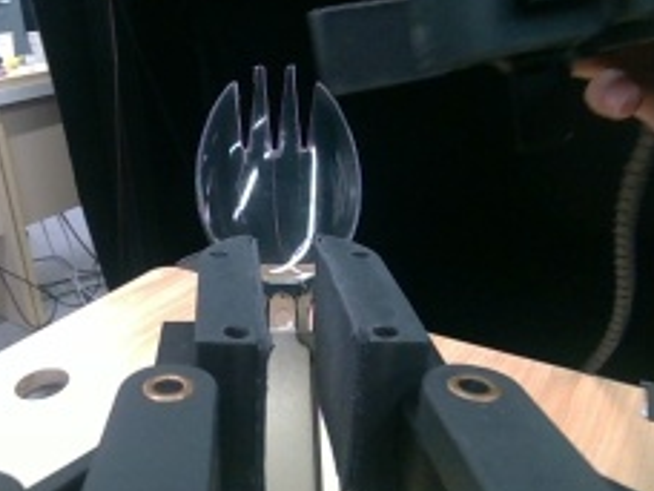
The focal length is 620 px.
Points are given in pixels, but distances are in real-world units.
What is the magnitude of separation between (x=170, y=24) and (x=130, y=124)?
259 millimetres

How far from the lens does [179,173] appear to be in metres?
1.615

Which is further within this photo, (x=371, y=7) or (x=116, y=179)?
(x=116, y=179)

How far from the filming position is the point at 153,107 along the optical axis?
1.522 meters

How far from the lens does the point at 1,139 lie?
1.494m

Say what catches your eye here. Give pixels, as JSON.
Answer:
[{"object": "clear plastic spork", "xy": [276, 173]}]

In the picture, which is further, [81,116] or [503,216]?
[81,116]

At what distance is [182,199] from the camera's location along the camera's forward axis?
64.89 inches

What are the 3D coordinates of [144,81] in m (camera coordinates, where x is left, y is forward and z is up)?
(0.447, 1.481, 0.402)

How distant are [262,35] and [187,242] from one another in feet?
2.014

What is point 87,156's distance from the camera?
57.54 inches

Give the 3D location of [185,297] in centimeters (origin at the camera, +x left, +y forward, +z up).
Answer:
(15.8, 67.6, -5.7)

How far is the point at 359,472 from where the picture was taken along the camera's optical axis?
0.267 ft

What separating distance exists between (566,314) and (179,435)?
1.232 metres

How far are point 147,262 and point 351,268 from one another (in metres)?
1.635

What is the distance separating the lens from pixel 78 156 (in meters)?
1.444

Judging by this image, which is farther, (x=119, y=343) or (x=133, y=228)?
(x=133, y=228)

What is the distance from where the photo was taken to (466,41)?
0.137m
